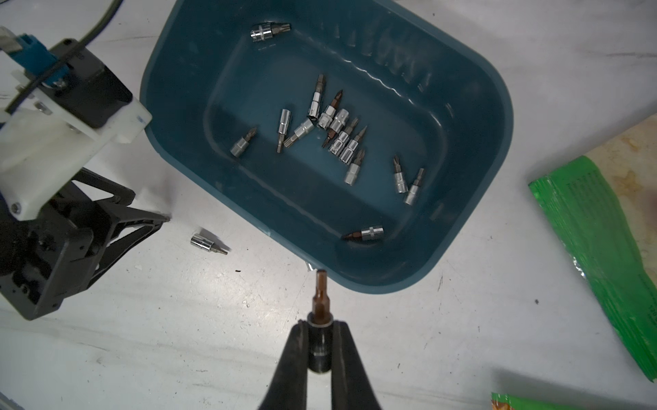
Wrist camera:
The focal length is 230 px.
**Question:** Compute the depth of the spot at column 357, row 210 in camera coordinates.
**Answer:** 8.7 inches

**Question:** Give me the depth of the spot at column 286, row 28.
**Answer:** 8.5 inches

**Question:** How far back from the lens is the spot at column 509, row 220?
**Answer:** 8.2 inches

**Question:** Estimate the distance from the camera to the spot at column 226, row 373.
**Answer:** 9.6 inches

